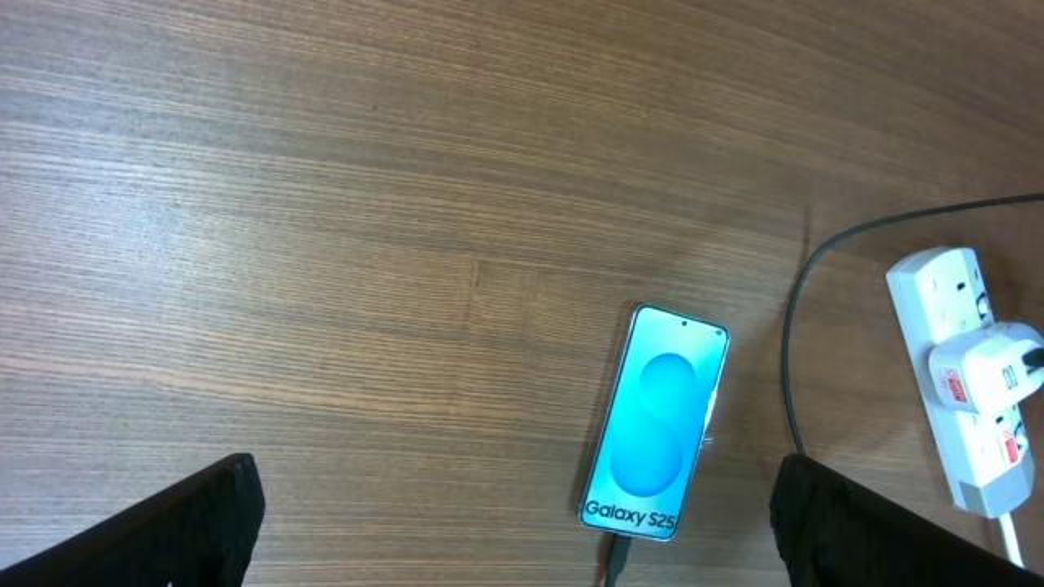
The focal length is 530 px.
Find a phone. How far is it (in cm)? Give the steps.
Location: (672, 361)
Endpoints: (625, 534), (685, 317)
Size in the image = √((685 - 625)² + (534 - 317)²) = 225 px
True size ≈ 14.5 cm
Depth = focal length · true size / size in the image = 530 · 14.5 / 225 = 34.2 cm
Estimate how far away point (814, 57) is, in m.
0.369
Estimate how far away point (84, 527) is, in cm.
27.5
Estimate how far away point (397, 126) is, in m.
0.305
